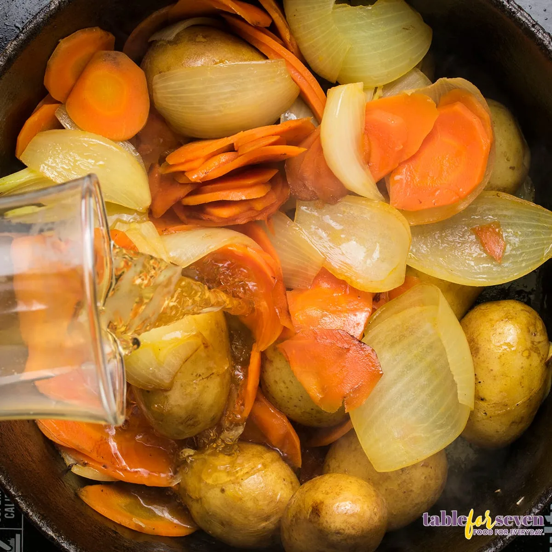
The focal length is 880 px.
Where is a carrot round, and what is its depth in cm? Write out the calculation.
Position in the image: (140, 508)
Endpoints: (77, 491), (197, 526)
Size in the image = sqrt((197 - 77)^2 + (526 - 491)^2) = 125 px
Actual size ≈ 4.4 cm
Depth = focal length * actual size / size in the image = 880 * 4.4 / 125 = 31.0 cm
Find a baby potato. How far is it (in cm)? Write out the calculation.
Position in the image: (505, 370)
Endpoints: (500, 446), (510, 300)
Size in the image = sqrt((510 - 500)^2 + (446 - 300)^2) = 146 px
Actual size ≈ 4.9 cm
Depth = focal length * actual size / size in the image = 880 * 4.9 / 146 = 29.5 cm
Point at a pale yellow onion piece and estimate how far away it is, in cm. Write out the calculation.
Position in the image: (415, 382)
Endpoints: (402, 466), (428, 284)
Size in the image = sqrt((428 - 402)^2 + (466 - 284)^2) = 184 px
Actual size ≈ 6.2 cm
Depth = focal length * actual size / size in the image = 880 * 6.2 / 184 = 29.7 cm
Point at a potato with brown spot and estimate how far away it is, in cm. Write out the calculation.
Position in the image: (394, 483)
Endpoints: (328, 453), (438, 498)
Size in the image = sqrt((438 - 328)^2 + (498 - 453)^2) = 119 px
Actual size ≈ 4.0 cm
Depth = focal length * actual size / size in the image = 880 * 4.0 / 119 = 29.6 cm
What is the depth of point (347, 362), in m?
0.290
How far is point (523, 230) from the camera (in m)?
0.303
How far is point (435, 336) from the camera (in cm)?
29.2
